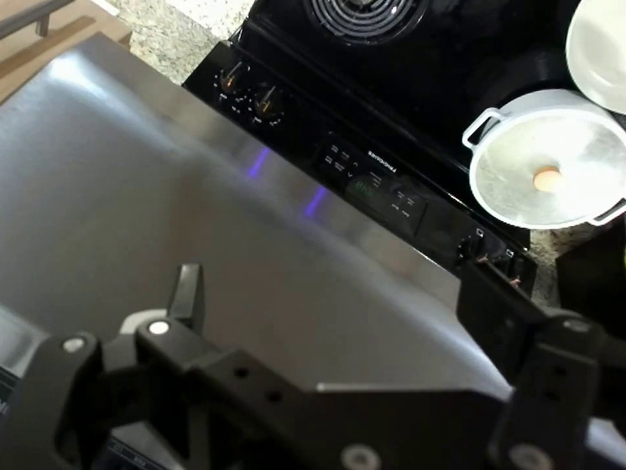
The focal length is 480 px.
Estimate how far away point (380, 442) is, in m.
0.07
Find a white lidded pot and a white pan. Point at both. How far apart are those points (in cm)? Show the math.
White lidded pot: pixel (552, 159), depth ≈ 84.5 cm
White pan: pixel (621, 51), depth ≈ 78.6 cm
Gap in the image plane ≈ 18.3 cm
Depth gap = 84.5 − 78.6 = 5.9 cm
Distance = √(gap in the image plane² + depth gap²) = √(18.3² + 5.9²) = 19.2 cm
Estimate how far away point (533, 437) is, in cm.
7.2
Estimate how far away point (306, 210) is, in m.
0.24
